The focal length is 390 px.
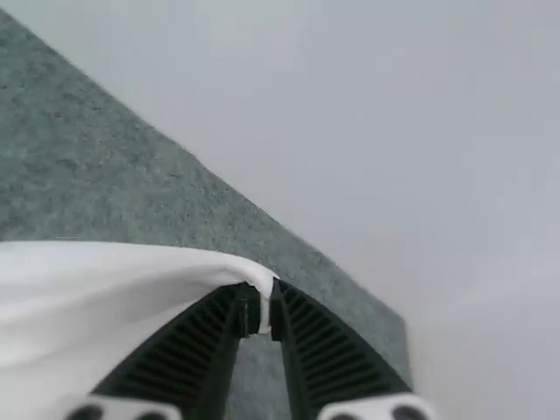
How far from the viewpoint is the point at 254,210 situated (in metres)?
0.428

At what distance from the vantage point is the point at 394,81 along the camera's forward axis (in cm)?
32.9

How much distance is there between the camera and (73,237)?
27.3 cm

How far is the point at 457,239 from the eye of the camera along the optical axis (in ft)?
1.483

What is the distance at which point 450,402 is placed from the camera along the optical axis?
1.507ft

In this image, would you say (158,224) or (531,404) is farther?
(531,404)

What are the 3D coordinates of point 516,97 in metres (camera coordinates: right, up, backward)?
(0.189, 0.094, -0.328)

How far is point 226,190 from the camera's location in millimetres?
409

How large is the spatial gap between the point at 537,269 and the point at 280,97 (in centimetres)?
35.0

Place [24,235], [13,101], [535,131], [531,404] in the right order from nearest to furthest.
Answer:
[24,235], [13,101], [535,131], [531,404]

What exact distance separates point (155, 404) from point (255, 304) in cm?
5.1

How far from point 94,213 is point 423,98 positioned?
0.917 feet

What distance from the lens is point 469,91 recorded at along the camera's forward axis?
0.328 m

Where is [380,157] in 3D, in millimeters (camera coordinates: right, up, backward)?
(89, 51, -384)

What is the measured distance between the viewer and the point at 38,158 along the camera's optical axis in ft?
0.917

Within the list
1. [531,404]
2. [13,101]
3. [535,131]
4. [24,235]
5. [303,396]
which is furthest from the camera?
[531,404]

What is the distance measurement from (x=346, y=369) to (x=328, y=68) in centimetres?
28.5

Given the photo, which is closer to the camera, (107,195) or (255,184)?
(107,195)

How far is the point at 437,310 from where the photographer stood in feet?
1.712

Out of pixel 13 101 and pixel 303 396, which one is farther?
pixel 13 101

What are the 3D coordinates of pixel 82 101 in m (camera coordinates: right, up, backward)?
(-0.170, 0.090, -0.328)

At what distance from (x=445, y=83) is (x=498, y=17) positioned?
58 millimetres

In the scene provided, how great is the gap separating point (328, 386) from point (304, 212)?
14.32 inches
